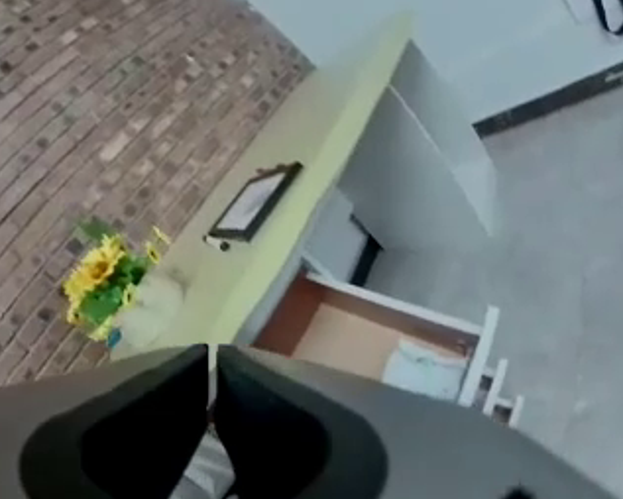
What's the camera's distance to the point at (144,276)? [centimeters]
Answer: 40.4 centimeters
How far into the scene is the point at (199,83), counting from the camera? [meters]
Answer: 0.944 meters
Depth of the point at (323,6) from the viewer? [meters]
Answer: 1.053 meters
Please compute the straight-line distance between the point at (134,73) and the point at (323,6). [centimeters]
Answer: 85.4 centimeters
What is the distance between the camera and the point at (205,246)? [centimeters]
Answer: 57.4 centimeters
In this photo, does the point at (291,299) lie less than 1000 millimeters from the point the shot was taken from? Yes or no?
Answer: yes
